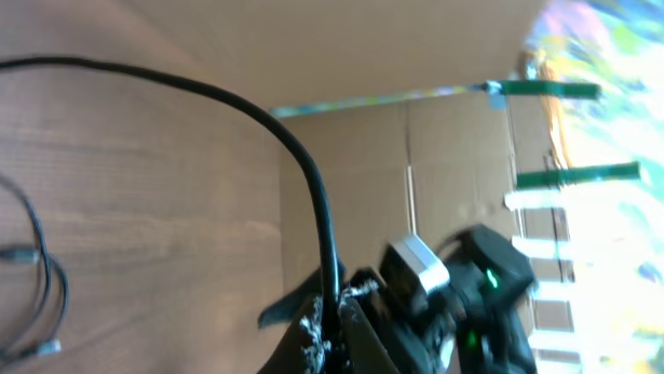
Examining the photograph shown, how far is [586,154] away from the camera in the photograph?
1.00 meters

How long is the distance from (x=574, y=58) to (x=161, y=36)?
1120 mm

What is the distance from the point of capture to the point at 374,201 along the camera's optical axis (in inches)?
44.45

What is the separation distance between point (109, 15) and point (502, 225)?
1.06 meters

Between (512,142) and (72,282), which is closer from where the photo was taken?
(72,282)

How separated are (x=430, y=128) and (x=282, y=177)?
515 mm

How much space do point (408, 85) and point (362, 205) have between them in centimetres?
39.6

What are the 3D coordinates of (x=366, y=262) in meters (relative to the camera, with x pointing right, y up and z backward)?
(0.110, -0.239, -1.116)

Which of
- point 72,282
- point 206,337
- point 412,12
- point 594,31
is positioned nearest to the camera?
point 72,282

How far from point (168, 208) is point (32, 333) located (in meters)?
0.29

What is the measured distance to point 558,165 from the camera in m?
1.01

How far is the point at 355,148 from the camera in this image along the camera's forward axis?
115.9 cm

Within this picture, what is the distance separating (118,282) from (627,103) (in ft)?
4.35

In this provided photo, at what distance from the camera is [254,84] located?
0.98m

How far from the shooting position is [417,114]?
1.12m

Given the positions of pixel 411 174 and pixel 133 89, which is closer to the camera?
pixel 133 89

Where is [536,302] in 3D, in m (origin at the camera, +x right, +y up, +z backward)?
(0.586, -0.330, -0.993)

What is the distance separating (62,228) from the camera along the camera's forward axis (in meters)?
0.47

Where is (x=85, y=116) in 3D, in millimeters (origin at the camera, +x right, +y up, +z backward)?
(-366, 105, -522)

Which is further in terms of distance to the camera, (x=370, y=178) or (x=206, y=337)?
(x=370, y=178)

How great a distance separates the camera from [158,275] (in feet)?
2.08

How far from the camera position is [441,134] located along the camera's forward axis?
1100 millimetres

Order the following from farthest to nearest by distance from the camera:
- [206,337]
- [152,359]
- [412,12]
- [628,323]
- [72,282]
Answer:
[628,323], [206,337], [412,12], [152,359], [72,282]
